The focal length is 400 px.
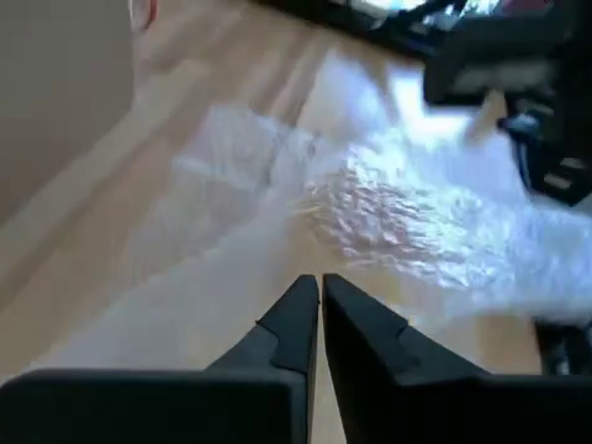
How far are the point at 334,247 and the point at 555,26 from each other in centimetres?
24.2

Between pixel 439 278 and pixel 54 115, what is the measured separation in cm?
37.1

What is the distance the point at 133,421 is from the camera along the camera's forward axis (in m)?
0.035

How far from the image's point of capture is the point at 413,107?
57.9cm

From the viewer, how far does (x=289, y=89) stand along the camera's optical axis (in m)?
0.533

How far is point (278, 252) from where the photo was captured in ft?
1.160

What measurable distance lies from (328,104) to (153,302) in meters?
0.355

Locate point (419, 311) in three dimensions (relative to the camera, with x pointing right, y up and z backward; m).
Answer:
(0.106, -0.077, -0.350)

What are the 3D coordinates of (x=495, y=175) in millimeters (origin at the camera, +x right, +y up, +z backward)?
(249, 58, -515)

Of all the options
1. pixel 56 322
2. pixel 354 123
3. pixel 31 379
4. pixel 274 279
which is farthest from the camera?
pixel 354 123

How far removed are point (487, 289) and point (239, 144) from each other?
0.945 ft

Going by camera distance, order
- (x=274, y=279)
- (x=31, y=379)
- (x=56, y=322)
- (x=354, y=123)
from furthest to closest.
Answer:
1. (x=354, y=123)
2. (x=274, y=279)
3. (x=56, y=322)
4. (x=31, y=379)

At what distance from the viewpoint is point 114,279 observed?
29.8cm

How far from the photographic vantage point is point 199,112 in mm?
456

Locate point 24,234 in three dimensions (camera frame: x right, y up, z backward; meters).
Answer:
(-0.216, -0.010, -0.302)

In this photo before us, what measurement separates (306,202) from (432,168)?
18.4cm

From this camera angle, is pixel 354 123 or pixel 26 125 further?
pixel 354 123

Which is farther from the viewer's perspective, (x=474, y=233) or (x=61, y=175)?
(x=474, y=233)

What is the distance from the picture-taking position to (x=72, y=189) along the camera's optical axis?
343mm

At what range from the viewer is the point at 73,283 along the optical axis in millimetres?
288

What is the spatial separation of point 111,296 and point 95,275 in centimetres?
2.3

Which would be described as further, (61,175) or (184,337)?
(61,175)

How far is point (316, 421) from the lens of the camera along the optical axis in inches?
10.56
